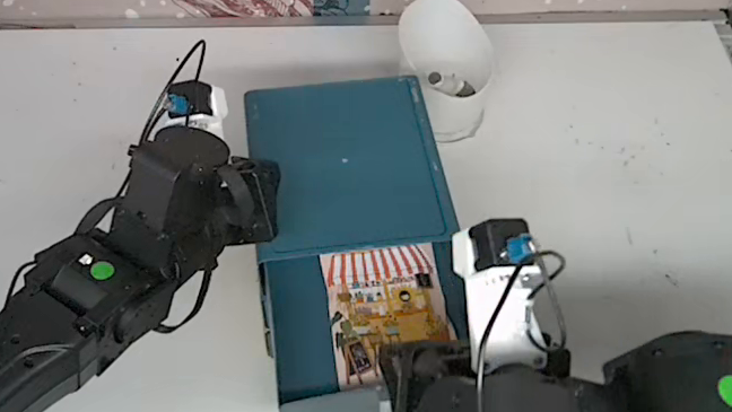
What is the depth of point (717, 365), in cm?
38.7
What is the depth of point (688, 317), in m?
0.936
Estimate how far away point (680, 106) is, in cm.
113.5
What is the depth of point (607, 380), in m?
0.424
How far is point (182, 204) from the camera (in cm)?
58.9
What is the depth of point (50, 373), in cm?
50.2
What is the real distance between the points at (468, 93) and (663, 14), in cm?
45.0
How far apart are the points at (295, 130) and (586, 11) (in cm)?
65.6
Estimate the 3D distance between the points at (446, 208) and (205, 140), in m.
0.262
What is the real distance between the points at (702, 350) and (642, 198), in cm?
70.3
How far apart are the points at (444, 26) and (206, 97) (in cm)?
42.6
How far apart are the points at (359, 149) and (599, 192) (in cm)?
43.0
